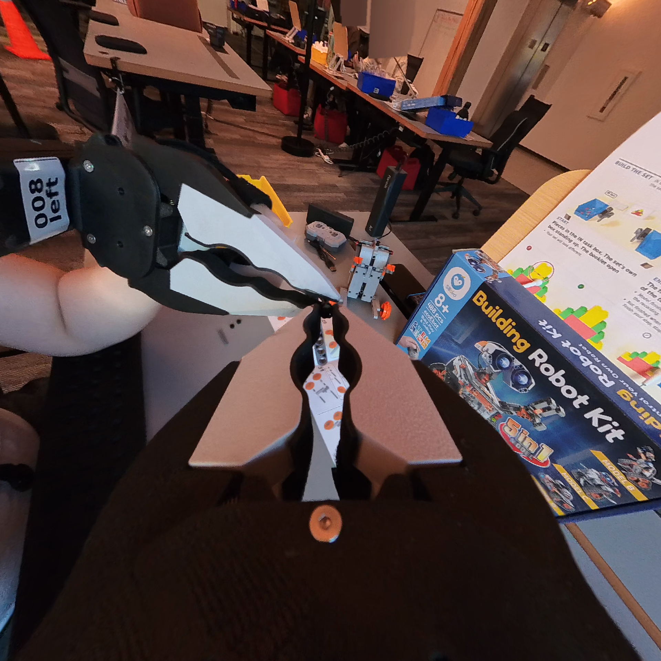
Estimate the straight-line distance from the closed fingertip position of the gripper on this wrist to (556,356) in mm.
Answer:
282

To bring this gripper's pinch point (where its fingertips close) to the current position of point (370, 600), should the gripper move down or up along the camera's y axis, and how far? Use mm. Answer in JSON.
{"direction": "down", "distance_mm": 54}

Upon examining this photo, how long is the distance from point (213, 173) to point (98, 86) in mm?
2057

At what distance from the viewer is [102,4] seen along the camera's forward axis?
193.0cm

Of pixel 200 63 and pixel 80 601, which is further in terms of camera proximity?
pixel 200 63

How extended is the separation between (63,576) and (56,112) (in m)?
3.736

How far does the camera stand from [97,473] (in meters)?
0.304

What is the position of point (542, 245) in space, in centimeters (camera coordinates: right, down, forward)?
(30.9, -12.4, 40.4)

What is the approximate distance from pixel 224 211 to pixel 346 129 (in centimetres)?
413.7

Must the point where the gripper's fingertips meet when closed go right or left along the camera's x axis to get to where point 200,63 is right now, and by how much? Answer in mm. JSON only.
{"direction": "left", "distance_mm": 663}

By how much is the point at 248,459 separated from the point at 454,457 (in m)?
0.048

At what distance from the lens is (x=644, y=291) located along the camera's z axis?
32.9 cm

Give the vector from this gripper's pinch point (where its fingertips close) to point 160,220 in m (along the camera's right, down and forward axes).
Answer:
(-0.094, -0.049, 0.003)

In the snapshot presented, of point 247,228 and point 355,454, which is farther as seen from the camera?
point 247,228

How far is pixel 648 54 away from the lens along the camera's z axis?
14.812ft

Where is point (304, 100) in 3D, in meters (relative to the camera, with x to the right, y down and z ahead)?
(-0.266, -2.320, 2.800)

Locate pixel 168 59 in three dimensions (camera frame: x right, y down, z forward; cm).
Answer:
(-77.1, -128.8, 131.7)

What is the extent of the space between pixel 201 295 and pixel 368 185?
10.527 feet

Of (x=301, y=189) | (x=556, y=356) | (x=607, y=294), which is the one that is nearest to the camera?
(x=556, y=356)

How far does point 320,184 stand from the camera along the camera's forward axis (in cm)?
271.6

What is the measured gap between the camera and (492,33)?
4.540m

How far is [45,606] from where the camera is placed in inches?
9.38

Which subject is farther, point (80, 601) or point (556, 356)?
point (556, 356)

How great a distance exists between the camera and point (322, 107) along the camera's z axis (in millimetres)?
3363

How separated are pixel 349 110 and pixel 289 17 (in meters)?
2.830

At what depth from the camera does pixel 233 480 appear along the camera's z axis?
0.061 meters

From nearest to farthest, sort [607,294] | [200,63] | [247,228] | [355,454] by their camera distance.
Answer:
1. [355,454]
2. [247,228]
3. [607,294]
4. [200,63]
